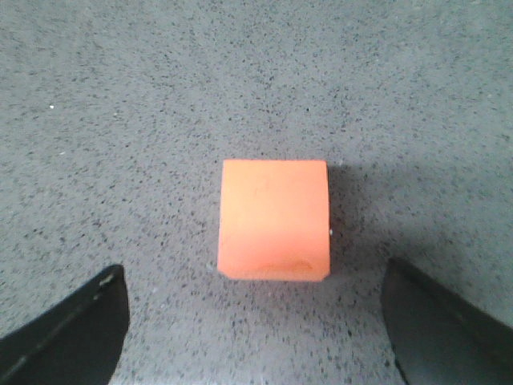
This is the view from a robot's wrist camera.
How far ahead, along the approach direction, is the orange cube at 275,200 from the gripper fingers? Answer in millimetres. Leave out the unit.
105
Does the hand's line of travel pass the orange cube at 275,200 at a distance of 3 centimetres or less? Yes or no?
yes
